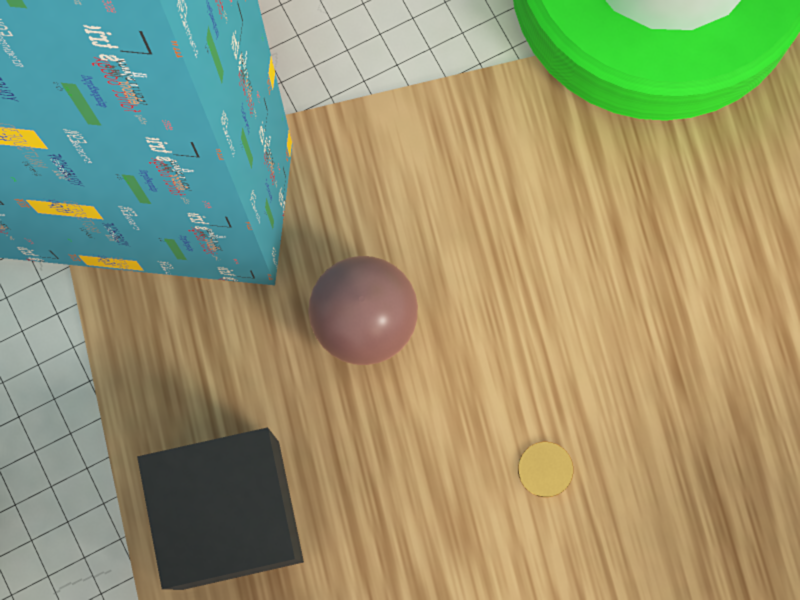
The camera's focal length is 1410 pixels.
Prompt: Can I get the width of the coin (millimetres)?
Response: 20 mm

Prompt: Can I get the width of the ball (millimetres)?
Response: 39 mm

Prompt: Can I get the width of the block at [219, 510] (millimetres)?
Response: 48 mm

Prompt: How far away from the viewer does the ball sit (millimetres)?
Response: 494 mm

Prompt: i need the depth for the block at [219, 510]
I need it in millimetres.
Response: 474 mm

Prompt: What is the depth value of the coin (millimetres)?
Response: 520 mm

